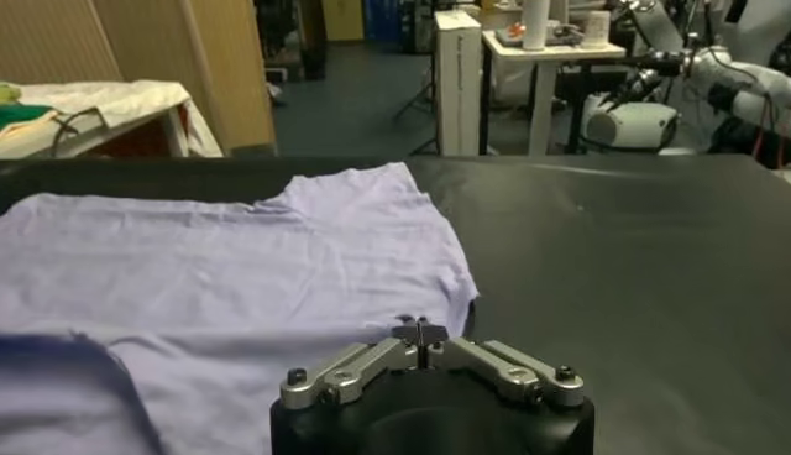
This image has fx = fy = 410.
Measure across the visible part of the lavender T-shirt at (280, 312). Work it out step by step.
True size ≈ 32.3 cm
Endpoints: (50, 333), (476, 295)
Size in the image = √((476 - 50)² + (333 - 295)²) = 428 px
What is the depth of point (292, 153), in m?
2.880
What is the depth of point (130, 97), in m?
1.011
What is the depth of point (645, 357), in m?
0.274
